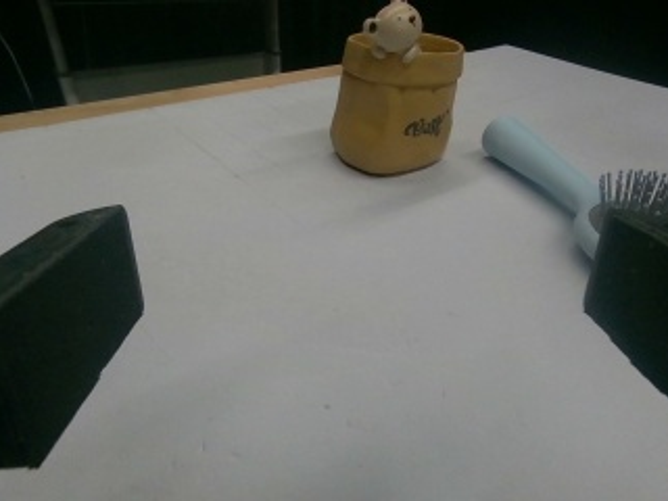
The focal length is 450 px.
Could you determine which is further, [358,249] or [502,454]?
[358,249]

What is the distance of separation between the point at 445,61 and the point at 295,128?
13.7 cm

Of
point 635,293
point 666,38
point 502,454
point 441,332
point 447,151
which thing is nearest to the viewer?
point 635,293

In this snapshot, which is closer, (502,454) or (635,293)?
(635,293)

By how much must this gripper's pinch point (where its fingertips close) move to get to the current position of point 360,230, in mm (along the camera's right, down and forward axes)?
(8, -7, 143)

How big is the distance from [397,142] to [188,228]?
0.454ft

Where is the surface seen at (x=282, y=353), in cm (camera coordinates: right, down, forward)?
(-2.0, 4.0, 17.7)

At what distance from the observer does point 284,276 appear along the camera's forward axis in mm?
215

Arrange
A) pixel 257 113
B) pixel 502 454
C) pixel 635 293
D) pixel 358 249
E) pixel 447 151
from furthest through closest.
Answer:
pixel 257 113 > pixel 447 151 > pixel 358 249 > pixel 502 454 > pixel 635 293

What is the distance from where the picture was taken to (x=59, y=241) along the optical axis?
7.1 cm

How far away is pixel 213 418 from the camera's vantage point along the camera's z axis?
15.3 centimetres

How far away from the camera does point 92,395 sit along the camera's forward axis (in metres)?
0.157

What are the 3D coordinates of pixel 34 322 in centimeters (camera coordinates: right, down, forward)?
(-4.0, 1.0, 6.1)

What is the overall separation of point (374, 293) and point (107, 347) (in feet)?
0.470

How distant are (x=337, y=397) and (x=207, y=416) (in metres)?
0.045

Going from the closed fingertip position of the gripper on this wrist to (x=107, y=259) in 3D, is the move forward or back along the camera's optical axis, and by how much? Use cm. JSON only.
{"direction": "back", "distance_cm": 2.9}

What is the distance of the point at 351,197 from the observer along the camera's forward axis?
0.281 meters

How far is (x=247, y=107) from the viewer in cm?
40.1

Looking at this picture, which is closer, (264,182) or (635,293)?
(635,293)

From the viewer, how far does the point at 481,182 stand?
12.02 inches

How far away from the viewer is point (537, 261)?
23.5cm

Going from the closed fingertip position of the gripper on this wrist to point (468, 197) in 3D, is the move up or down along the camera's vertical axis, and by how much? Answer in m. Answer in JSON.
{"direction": "up", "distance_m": 0.030}

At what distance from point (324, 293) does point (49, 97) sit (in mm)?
1578

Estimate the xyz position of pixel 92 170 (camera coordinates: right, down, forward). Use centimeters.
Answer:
(-15.4, -5.2, 29.2)

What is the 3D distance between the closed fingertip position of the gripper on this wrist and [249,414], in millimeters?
84

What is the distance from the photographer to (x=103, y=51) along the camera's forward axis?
1.493m

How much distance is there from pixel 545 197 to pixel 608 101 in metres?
0.261
